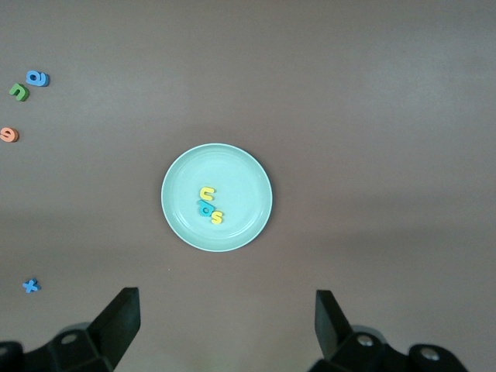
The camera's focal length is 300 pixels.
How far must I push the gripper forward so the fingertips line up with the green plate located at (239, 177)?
Approx. 390 mm.
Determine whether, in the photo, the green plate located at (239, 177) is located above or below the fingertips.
Above.
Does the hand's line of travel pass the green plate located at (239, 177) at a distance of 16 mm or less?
No.
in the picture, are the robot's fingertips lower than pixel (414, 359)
No.
